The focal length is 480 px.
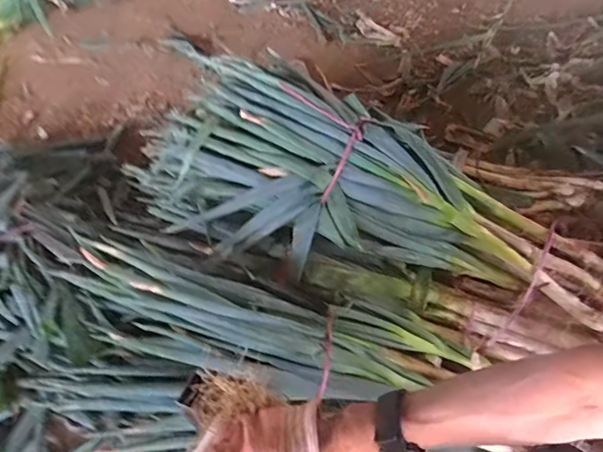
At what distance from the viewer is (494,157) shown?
1.270 metres

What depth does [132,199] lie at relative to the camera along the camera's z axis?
1245mm

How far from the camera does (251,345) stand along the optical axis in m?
0.798

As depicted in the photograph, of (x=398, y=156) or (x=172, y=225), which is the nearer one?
(x=398, y=156)

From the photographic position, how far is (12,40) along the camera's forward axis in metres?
2.196

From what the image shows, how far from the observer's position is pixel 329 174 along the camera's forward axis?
2.944 feet

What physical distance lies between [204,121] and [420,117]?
2.449 feet

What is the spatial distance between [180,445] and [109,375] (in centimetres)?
19.2

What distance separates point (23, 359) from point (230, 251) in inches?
17.24

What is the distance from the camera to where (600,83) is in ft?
4.565

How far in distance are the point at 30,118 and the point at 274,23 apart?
3.136ft

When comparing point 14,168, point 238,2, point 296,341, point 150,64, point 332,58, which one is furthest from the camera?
point 238,2

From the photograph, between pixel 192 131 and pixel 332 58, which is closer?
pixel 192 131

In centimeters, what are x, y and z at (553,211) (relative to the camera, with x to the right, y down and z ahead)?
(52.4, -3.0, 95.6)

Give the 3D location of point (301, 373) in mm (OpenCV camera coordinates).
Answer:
(1, 242, 786)

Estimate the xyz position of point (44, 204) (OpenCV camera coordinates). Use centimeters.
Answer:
(-61.9, -5.1, 120.6)

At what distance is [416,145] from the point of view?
2.949 feet

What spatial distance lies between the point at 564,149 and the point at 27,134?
161.6cm

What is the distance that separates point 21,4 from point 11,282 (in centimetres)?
163.9

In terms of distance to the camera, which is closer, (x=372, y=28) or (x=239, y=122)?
(x=239, y=122)

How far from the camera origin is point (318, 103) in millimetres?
970

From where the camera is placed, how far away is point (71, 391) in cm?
91.7

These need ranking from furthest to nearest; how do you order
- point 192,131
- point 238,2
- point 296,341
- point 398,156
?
point 238,2 > point 192,131 > point 398,156 > point 296,341
